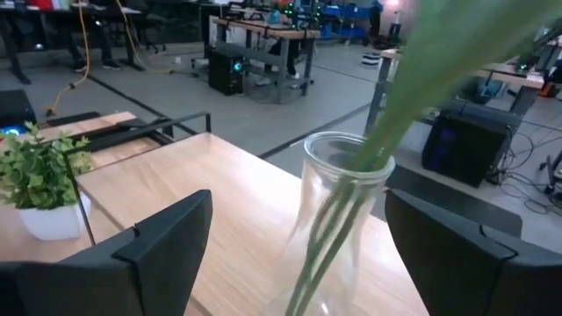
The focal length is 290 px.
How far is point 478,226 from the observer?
7.3 centimetres

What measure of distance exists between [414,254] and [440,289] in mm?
13

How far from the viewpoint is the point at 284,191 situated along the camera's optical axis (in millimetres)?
348

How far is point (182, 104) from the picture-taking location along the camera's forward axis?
10.234 feet

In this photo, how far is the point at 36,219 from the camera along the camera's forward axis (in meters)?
0.39

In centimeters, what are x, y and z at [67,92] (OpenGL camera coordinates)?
(-234.1, 69.4, -312.6)

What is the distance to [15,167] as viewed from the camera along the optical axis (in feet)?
1.16

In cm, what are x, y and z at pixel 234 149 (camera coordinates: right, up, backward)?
(-6.5, 0.8, -42.4)

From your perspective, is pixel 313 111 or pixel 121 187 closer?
pixel 121 187

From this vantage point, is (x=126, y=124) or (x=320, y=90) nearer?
(x=126, y=124)

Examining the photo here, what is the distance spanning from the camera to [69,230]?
41.6 centimetres

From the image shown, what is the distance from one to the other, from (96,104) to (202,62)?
1.63 metres

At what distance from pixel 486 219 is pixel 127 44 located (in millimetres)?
4588

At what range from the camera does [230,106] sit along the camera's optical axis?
10.434ft

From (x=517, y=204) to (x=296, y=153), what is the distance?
173.8 centimetres

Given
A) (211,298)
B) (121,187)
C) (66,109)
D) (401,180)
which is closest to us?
(211,298)

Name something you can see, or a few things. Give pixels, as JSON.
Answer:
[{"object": "upright shelf vase", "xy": [338, 220]}]

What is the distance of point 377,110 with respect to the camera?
2985 millimetres
